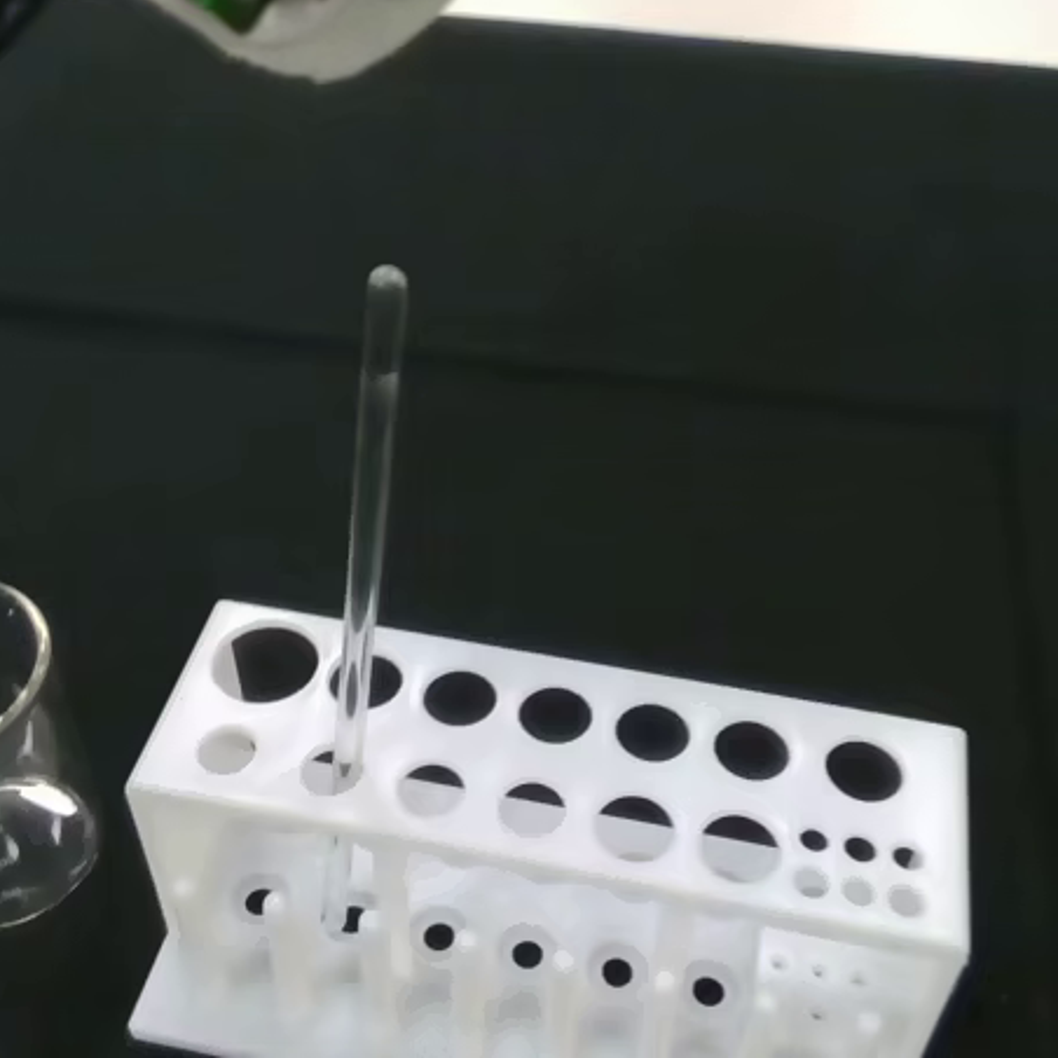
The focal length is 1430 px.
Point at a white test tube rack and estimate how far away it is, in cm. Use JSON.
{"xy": [719, 871], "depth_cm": 38.8}
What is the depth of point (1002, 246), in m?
0.741
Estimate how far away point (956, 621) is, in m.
0.559
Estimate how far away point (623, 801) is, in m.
0.401
